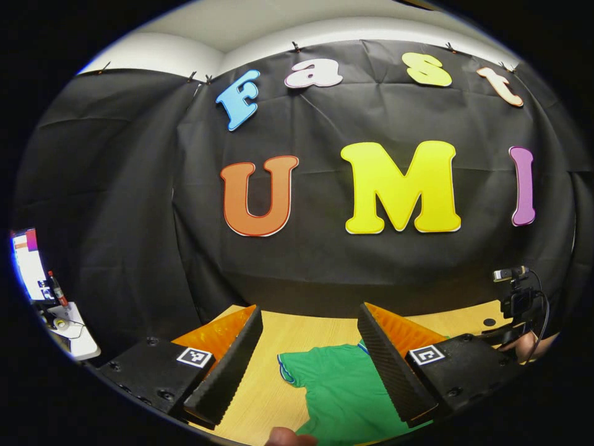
1. Less than 2m between the lens and the spot at (236, 277)?
Yep
2. Less than 0.3m between the lens and the spot at (149, 274)?
Nope
3. Less than 0.9m between the lens and the spot at (466, 240)?
Yep
4. Less than 0.9m between the lens and the spot at (252, 158)?
Yep
5. Less than 1m between the lens and the spot at (223, 228)?
Yep
6. Less than 0.3m between the lens and the spot at (475, 229)?
Nope
7. Give me the depth of the spot at (440, 234).
0.466m
